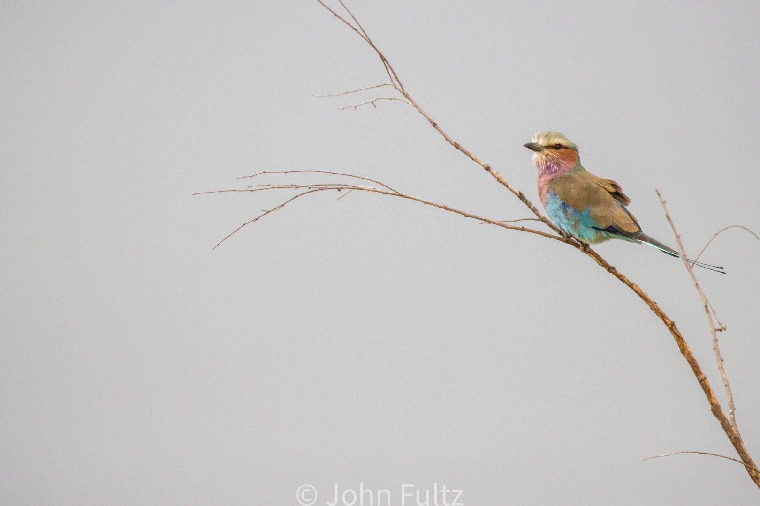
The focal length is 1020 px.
Camera-to-lilac-breasted roller range in m? Reply in plain English.
Answer: Estimated at 1.48 meters.
What's the range from the camera to the point at (606, 213) in m? Reply in plain English.
Answer: Looks like 1.45 meters.
I want to know how far the point at (611, 222) is from the camera. (Unit: m) Reply in plain English.
Answer: Depth: 1.44 meters.
Is it more than 3 meters from the camera to the point at (543, 145)? (Y/N)
Answer: N
Determine whether the point at (567, 213) is positioned at a distance of less than 1 meter from the camera. (Y/N)
Answer: N
Give an estimate of the distance between the lilac-breasted roller @ (584, 197) and the point at (543, 145). (Unit: m) Reply in plain English.
Answer: I'd say 0.13 meters.
